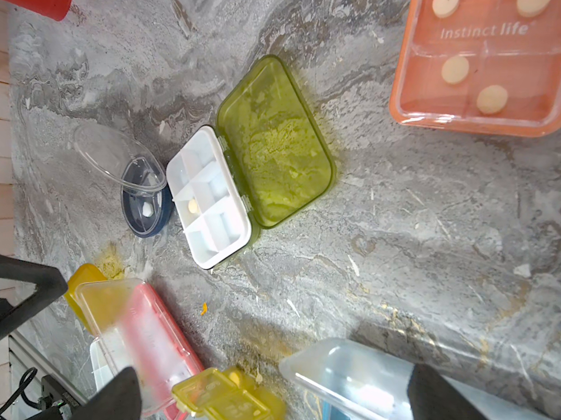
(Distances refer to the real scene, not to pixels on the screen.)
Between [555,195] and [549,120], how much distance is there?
3.4cm

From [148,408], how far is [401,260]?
0.252m

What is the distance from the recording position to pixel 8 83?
0.597 metres

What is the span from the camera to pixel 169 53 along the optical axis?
0.932ft

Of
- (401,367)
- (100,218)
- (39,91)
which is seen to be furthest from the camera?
(39,91)

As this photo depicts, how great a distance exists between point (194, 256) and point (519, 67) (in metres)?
0.228

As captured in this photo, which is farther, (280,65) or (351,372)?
(280,65)

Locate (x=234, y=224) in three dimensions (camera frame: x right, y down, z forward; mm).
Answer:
(-34, 10, 221)

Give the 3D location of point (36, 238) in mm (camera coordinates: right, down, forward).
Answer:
(-413, 45, 511)

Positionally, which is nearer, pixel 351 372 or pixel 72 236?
pixel 351 372

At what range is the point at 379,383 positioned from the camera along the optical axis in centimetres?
16.3

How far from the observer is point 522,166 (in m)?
0.140

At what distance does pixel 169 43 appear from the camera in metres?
0.283

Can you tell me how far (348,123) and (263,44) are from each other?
3.52 inches

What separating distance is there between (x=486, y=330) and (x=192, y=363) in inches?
8.49

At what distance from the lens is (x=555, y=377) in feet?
0.446

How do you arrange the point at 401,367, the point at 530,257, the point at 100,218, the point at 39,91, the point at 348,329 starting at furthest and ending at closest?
the point at 39,91 → the point at 100,218 → the point at 348,329 → the point at 401,367 → the point at 530,257

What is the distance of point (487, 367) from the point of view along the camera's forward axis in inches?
5.92

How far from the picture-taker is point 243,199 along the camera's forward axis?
222mm

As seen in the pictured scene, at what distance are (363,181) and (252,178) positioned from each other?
8.6 centimetres

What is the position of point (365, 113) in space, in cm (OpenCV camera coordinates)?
(5.0, -5.4, 18.1)

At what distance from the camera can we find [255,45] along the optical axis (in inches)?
8.89

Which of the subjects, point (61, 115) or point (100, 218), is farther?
point (61, 115)
